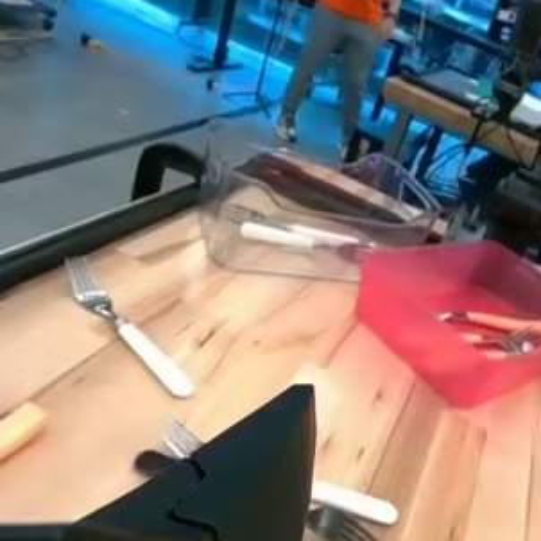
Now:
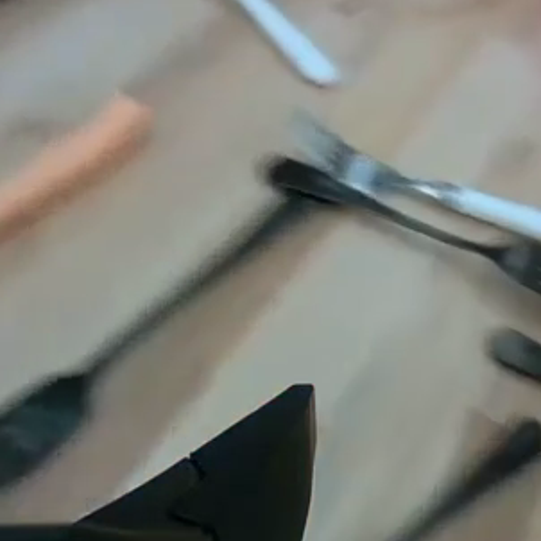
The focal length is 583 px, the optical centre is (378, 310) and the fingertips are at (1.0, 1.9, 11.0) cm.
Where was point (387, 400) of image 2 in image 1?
out of view
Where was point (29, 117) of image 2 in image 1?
out of view
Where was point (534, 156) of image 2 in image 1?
[335, 447]
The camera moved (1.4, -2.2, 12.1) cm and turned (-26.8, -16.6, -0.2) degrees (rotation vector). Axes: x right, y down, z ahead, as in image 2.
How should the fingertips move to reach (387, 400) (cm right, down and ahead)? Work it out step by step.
In image 1: out of view, so can't triangulate
Depth by eye ≈ 22.4 cm
Right of the camera = (x - centre x) × depth / focal length = (387 - 378) × 22.4 / 583 = 0.3 cm
Down from the camera = (y - centre y) × depth / focal length = (400 - 310) × 22.4 / 583 = 3.5 cm
Offset = (right, down, depth) - fingertips = (0.3, 3.5, 22.4) - (1.0, 1.9, 11.0) = (-0.7, 1.6, 11.4) cm
Between the fingers? no
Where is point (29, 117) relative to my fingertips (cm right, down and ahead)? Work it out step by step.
In image 1: out of view, so can't triangulate
Depth by eye ≈ 26.4 cm
Right of the camera ≈ -16.0 cm
Down from the camera ≈ -8.8 cm
Offset = (right, down, depth) - fingertips = (-16.0, -8.8, 26.4) - (1.0, 1.9, 11.0) = (-17.0, -10.7, 15.4) cm
Between the fingers? no
